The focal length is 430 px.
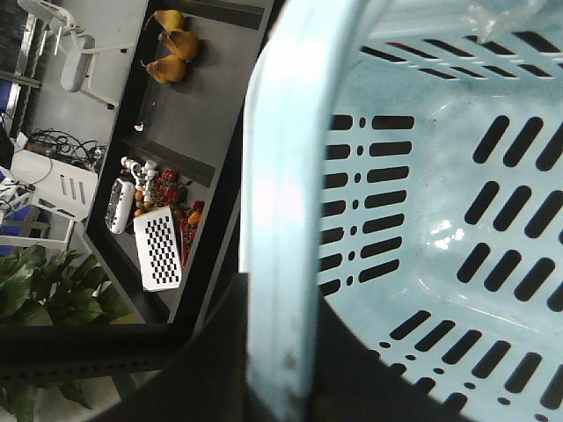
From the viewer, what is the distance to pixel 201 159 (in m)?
1.099

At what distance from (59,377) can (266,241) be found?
0.759m

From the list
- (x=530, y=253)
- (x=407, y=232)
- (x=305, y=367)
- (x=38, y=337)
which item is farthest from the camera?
(x=38, y=337)

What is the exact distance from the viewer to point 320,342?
0.263 feet

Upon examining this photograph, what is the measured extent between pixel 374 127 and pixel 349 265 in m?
0.093

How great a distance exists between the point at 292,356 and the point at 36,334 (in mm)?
804

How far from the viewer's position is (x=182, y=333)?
93.7 centimetres

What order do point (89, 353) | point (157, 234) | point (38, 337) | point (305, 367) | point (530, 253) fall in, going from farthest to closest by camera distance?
point (157, 234)
point (89, 353)
point (38, 337)
point (530, 253)
point (305, 367)

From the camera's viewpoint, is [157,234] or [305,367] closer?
[305,367]

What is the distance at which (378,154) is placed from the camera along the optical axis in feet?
0.944

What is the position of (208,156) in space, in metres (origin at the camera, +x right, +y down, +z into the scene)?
(-0.153, -0.089, 1.075)

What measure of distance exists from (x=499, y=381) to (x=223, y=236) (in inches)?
29.35

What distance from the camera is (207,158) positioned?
1078 mm

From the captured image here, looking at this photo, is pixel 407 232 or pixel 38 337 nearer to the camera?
pixel 407 232

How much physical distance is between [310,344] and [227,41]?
3.578ft

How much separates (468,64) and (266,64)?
18.5cm

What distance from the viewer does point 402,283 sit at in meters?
0.322

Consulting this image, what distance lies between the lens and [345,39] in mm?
85

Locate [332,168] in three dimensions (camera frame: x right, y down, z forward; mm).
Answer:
(37, -14, 264)

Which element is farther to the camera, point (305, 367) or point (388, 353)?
point (388, 353)

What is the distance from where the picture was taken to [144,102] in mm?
1419

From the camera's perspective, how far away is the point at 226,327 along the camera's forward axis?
0.278 ft

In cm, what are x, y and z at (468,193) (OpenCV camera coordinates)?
(13.2, 0.1, 29.3)
